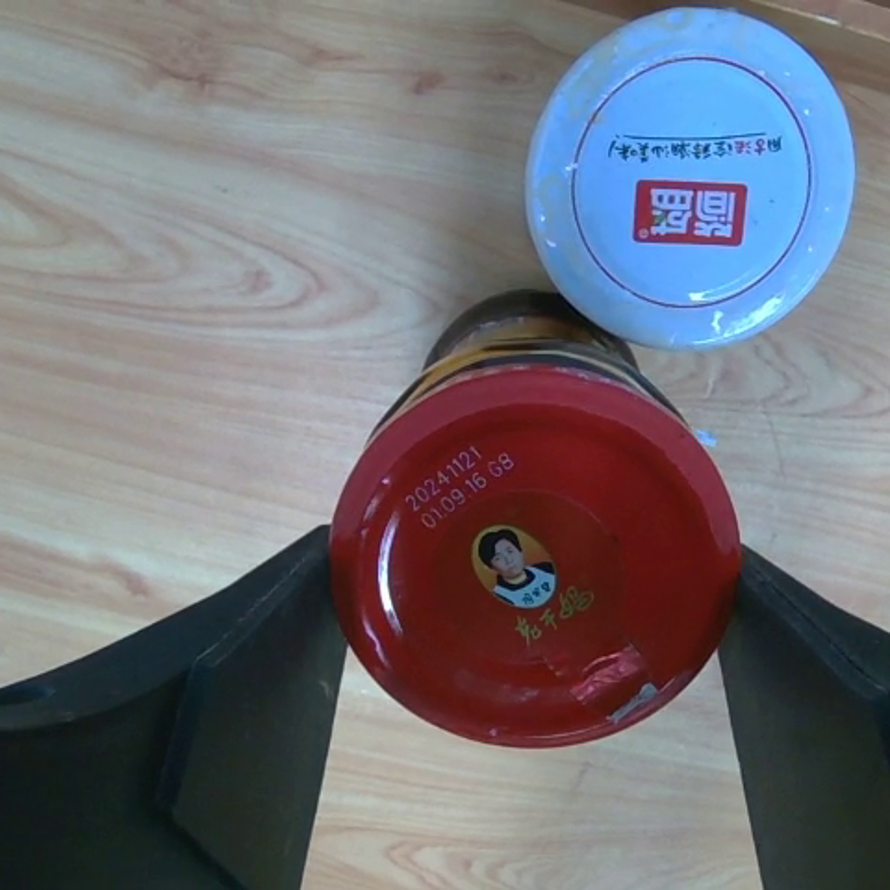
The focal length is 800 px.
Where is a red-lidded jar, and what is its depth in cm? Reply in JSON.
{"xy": [536, 538], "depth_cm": 12.4}
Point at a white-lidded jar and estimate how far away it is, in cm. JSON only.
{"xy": [694, 152], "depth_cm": 14.4}
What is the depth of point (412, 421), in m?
0.122
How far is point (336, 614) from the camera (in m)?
0.138
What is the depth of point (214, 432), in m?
0.258
